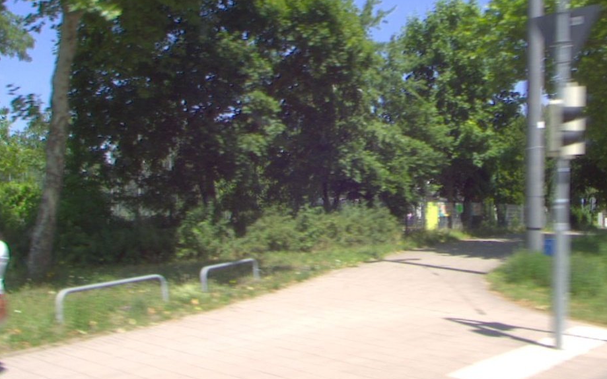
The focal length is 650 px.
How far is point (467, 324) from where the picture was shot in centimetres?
903

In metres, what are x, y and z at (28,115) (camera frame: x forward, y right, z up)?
(12.73, -5.27, 1.36)

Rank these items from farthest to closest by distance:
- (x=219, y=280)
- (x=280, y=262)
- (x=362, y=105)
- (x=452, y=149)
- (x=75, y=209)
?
1. (x=452, y=149)
2. (x=362, y=105)
3. (x=75, y=209)
4. (x=280, y=262)
5. (x=219, y=280)

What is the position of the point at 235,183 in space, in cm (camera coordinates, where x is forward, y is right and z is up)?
(1935, -201, 15)

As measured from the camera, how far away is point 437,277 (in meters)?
13.3

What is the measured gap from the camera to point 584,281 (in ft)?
35.6

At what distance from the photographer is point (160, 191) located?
19.4 metres

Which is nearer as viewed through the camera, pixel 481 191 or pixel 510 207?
pixel 481 191

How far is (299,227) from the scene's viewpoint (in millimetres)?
18852

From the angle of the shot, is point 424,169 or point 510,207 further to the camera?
point 510,207

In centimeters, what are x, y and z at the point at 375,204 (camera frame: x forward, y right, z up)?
(2290, 256, -53)

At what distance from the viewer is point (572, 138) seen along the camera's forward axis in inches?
287

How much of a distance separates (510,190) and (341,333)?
113 ft

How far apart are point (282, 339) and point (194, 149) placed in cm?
1292

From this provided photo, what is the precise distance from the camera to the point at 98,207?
1853cm

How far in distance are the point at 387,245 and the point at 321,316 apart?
434 inches

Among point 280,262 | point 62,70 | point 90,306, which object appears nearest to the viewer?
point 90,306

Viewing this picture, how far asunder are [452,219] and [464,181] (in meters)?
4.36

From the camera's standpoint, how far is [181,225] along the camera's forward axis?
17.5 metres

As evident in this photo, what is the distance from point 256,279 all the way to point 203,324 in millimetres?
3627

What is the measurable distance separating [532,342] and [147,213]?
472 inches

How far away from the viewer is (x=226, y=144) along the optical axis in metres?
17.8

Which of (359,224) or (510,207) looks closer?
(359,224)
